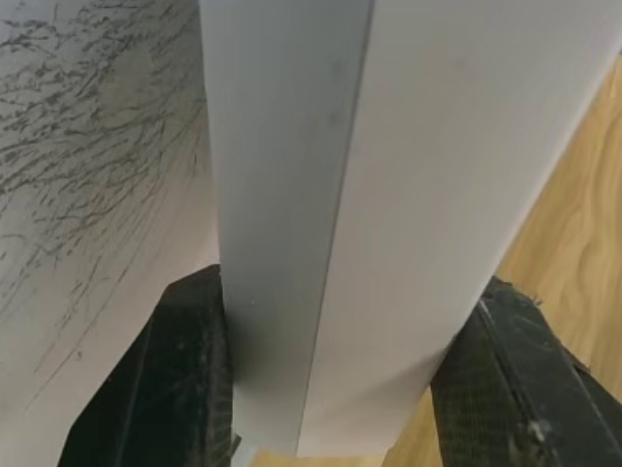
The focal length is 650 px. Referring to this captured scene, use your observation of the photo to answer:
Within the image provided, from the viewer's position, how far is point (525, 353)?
70 mm

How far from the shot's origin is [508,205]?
0.061 metres

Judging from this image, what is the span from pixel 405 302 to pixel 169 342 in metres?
0.026

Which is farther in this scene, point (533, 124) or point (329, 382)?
point (329, 382)

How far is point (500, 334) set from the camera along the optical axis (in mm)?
72

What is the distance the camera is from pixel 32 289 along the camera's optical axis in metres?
0.096

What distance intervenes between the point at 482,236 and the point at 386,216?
0.39 inches

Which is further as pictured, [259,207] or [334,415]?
[334,415]

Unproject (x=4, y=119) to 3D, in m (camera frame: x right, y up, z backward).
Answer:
(-0.037, 0.014, -0.075)

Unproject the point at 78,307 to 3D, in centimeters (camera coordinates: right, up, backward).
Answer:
(-4.0, -1.3, -10.9)

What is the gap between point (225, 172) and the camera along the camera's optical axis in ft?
0.201

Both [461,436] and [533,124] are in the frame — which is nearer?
[533,124]

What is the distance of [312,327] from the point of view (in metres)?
0.073

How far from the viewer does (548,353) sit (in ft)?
0.230

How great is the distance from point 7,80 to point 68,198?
0.024m

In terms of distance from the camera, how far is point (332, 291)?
0.068m

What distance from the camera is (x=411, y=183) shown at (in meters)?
0.058

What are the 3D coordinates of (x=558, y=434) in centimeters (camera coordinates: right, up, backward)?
(2.3, -1.9, -6.2)

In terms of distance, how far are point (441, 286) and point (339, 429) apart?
0.034 m

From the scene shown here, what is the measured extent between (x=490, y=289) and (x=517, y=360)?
0.012 metres

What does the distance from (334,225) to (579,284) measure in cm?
36.3
